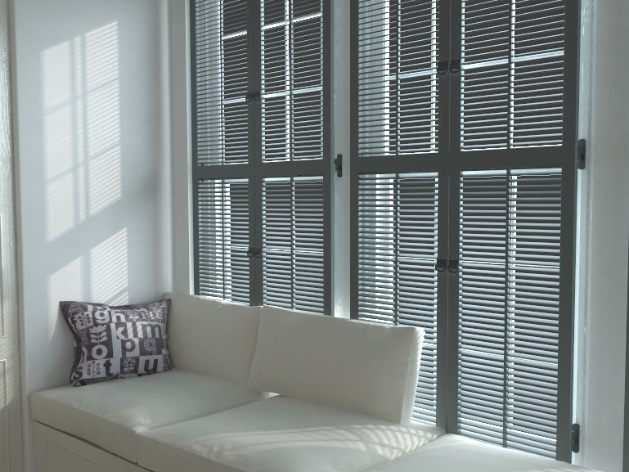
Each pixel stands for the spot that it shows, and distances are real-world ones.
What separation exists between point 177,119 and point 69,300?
1013mm

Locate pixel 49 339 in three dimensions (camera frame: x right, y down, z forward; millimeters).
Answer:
(-1145, 445, 3080)

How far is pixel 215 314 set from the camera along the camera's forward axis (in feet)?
10.5

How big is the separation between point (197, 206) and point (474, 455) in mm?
1772

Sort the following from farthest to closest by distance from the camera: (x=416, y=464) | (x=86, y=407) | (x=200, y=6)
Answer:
(x=200, y=6)
(x=86, y=407)
(x=416, y=464)

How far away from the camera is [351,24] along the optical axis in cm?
275

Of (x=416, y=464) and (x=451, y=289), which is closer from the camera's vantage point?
(x=416, y=464)

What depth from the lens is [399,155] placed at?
8.62ft

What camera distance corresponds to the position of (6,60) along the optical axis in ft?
9.65

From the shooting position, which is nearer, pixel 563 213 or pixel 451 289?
pixel 563 213

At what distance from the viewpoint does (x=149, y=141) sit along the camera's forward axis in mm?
3439

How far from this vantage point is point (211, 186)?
11.3ft

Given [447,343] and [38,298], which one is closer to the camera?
[447,343]

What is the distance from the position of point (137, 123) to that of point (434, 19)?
5.02 ft

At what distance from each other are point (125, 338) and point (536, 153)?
1.87 meters

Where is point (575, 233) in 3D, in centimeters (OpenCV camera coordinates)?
(79, -1, 223)

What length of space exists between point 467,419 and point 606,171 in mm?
929

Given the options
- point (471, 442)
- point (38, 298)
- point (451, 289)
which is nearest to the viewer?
point (471, 442)

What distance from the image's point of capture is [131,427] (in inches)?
99.9

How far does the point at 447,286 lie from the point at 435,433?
1.67ft

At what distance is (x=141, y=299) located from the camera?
3.43 m

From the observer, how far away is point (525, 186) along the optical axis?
2328mm

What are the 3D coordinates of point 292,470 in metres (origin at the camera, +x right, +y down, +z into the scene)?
(-0.06, 0.68, 2.09)
